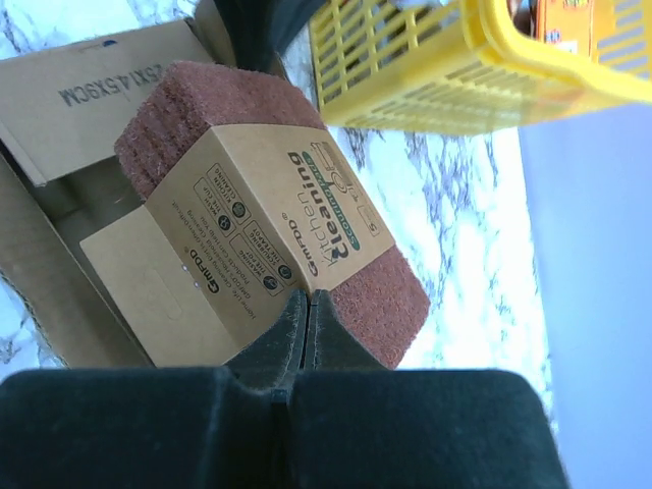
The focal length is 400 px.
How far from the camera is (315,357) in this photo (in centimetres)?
8.6

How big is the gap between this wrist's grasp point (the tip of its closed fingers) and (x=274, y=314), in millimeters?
16

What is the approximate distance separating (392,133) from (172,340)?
0.401 m

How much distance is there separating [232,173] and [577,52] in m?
0.351

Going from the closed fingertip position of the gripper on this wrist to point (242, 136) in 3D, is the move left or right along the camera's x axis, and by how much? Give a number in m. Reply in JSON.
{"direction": "left", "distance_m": 0.028}

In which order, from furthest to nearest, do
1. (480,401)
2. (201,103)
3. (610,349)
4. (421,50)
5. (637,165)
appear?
(610,349), (637,165), (421,50), (201,103), (480,401)

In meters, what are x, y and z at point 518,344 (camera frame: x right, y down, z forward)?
(0.286, 0.149, 0.601)

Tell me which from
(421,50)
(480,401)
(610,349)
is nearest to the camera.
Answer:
(480,401)

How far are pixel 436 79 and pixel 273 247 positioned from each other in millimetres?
216

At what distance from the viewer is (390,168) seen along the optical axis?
488 mm

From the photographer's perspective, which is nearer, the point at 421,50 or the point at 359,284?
the point at 359,284

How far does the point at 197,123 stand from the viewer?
0.487 feet

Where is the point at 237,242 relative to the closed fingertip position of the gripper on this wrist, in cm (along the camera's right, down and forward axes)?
(-2.9, -2.1, 0.4)

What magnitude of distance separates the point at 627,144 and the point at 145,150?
0.600 metres

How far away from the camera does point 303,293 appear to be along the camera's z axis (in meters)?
0.139

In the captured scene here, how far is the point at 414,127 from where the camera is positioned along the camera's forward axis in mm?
471

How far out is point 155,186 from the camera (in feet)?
0.536

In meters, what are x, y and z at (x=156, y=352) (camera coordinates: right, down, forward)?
(-0.071, 0.044, 0.163)

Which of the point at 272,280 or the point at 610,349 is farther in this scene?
the point at 610,349

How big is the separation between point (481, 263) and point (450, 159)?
15.3 cm

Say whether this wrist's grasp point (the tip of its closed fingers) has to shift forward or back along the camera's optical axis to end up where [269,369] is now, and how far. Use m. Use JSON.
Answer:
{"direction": "back", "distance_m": 0.071}

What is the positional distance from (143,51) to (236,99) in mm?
135

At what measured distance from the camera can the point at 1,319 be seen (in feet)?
0.934

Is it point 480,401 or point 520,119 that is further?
point 520,119

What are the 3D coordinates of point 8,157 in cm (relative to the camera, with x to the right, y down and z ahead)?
(-18.4, -5.1, 22.7)

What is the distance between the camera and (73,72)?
23.4 cm

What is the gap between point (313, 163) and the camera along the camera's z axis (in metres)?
0.185
